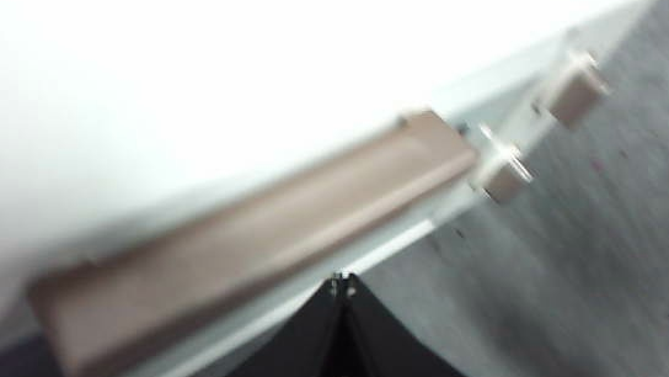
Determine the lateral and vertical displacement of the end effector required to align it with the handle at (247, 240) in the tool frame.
left 0.027 meters, then up 0.002 meters
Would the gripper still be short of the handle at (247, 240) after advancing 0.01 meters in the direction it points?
yes
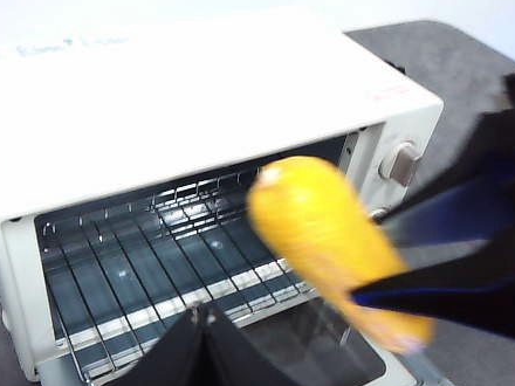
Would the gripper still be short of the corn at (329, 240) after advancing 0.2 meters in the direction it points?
no
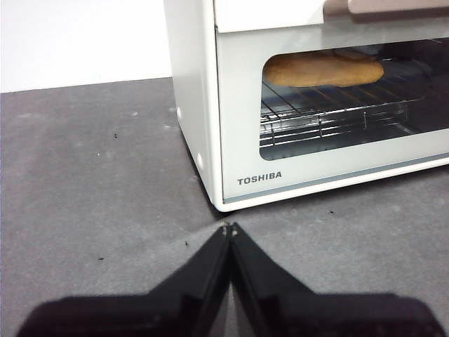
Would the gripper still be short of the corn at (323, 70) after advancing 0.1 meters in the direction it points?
yes
